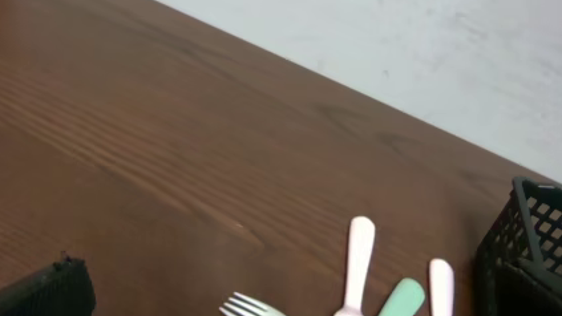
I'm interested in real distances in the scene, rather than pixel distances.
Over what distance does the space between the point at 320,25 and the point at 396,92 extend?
140 mm

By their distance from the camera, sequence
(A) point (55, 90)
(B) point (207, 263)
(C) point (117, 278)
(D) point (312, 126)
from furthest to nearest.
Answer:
(D) point (312, 126) > (A) point (55, 90) > (B) point (207, 263) > (C) point (117, 278)

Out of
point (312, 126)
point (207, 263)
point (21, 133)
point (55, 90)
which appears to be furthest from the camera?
point (312, 126)

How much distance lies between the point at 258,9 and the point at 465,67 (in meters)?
0.288

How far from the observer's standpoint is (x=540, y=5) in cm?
48.6

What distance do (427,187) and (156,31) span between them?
0.387 metres

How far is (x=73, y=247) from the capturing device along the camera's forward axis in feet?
0.919

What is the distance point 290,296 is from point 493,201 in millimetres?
327

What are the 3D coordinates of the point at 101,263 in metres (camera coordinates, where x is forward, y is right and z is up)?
(0.279, -0.113, -0.066)

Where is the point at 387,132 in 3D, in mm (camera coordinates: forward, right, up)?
(559, 139, 34)

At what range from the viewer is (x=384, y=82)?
59.4cm

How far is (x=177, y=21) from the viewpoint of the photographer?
593 mm

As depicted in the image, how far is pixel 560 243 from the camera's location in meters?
0.380

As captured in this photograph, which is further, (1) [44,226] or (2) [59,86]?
(2) [59,86]

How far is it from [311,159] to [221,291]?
19.3 cm

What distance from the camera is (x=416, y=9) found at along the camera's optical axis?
0.528m

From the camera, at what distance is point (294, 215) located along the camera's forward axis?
37.8cm

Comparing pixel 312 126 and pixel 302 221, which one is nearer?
pixel 302 221

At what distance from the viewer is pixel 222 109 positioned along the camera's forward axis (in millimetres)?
464

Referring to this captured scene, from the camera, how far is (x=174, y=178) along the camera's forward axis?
361 mm

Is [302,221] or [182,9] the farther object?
[182,9]

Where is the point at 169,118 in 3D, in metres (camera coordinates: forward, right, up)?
(0.419, -0.108, 0.038)

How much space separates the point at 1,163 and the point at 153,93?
16.6 centimetres
